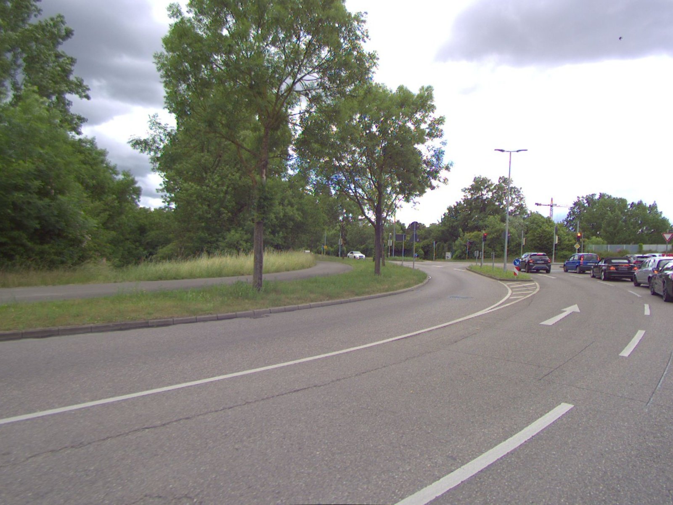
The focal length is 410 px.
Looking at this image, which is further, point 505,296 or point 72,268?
point 72,268

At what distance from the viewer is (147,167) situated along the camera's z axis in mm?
11846

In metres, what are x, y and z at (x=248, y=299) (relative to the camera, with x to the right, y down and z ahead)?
(-2.33, 1.19, 11.01)

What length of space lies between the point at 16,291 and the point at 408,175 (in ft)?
49.8

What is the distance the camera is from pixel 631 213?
7537 centimetres

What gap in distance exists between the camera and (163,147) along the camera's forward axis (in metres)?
11.6

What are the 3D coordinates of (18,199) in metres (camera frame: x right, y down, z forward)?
(-9.92, -1.58, 12.99)

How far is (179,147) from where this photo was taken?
1232 centimetres

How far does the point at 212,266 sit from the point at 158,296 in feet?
28.9

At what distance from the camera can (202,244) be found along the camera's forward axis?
39425mm

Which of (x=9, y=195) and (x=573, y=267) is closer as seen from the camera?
(x=9, y=195)

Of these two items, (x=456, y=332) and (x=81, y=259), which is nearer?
(x=456, y=332)

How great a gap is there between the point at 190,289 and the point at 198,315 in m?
3.02

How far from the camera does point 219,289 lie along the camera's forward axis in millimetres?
12047

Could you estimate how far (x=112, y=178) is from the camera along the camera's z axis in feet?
121

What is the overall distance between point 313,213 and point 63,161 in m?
30.6

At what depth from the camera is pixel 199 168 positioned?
43545 mm

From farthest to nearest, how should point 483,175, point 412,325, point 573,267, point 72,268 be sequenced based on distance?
point 483,175
point 573,267
point 72,268
point 412,325

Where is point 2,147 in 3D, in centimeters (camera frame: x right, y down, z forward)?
(-1071, -324, 1340)

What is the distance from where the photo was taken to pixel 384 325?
8.71m

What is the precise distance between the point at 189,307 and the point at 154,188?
34452 mm

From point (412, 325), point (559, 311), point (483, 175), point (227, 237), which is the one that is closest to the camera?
point (412, 325)

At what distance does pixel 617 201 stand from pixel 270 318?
8784 cm
